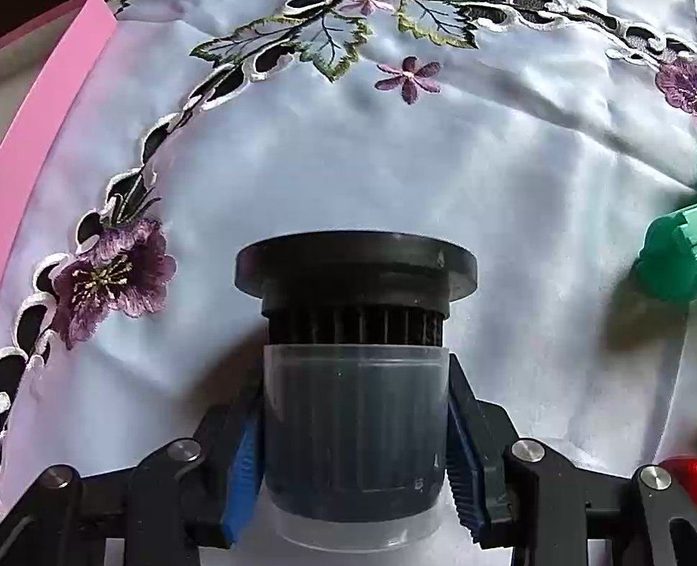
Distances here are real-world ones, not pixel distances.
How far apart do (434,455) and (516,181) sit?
102 millimetres

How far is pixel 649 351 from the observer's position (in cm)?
11.9

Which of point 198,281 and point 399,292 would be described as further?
point 198,281

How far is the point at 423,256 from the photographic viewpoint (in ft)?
0.29

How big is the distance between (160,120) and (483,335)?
16.7cm

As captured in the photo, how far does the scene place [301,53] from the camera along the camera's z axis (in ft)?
0.58

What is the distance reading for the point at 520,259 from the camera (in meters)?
0.14

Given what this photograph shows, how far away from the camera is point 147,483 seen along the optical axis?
0.07 meters

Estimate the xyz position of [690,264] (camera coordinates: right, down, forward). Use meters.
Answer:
(0.101, -0.003, 0.101)

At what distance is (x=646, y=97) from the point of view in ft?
0.51

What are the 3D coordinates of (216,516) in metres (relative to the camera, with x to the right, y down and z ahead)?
(-0.023, 0.041, 0.067)

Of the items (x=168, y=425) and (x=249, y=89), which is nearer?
(x=168, y=425)

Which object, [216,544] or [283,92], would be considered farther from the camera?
[283,92]

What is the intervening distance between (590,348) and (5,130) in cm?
32.0

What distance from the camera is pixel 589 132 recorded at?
15.1cm

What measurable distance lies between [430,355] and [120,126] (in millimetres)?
184

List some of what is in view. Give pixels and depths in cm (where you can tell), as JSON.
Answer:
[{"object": "embroidered tablecloth", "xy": [500, 152], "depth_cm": 15.1}, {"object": "clear cap", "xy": [357, 360]}]

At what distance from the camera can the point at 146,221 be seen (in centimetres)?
15.3
